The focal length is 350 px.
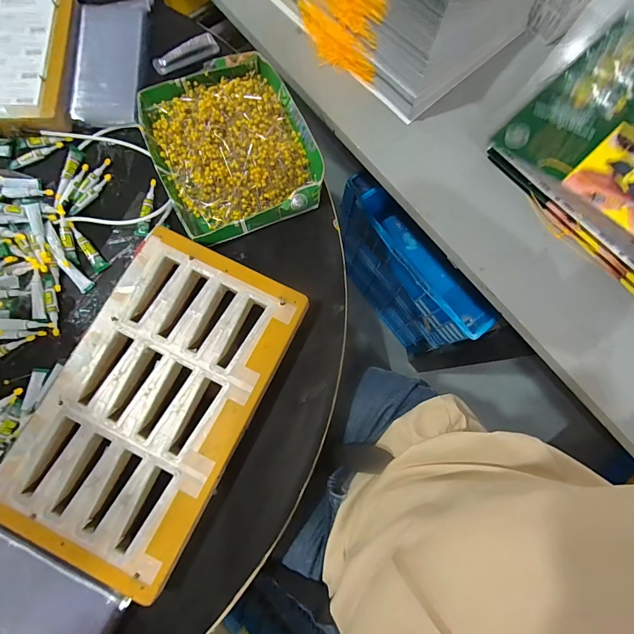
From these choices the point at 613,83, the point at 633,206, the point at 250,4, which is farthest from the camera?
the point at 250,4

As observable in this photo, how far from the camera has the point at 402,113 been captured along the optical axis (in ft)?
1.791

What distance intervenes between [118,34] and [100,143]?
0.179m

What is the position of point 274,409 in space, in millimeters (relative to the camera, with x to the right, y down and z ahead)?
(-55, 119, 450)

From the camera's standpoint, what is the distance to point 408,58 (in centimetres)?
47.7

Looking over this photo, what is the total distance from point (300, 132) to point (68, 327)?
420 mm

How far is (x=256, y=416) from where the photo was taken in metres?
0.450

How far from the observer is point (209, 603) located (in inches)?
16.16

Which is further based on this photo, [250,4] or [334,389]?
[250,4]

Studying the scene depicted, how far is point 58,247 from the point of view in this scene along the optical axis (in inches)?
18.82

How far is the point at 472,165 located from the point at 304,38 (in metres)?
0.351

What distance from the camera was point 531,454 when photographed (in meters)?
0.340

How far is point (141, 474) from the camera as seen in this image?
394 millimetres

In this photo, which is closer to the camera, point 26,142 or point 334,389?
point 334,389

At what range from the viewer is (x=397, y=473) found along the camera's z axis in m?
0.359

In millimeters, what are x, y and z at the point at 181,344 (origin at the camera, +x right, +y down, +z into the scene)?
(-165, 34, 428)

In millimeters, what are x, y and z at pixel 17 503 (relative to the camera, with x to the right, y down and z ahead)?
(-326, 203, 382)

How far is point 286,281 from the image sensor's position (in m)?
0.492

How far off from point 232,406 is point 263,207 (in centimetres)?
27.5

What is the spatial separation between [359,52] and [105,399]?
59.1 centimetres

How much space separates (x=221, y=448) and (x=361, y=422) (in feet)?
0.662

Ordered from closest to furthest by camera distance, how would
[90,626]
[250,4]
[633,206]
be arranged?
[90,626] → [633,206] → [250,4]

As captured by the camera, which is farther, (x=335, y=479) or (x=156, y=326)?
(x=335, y=479)
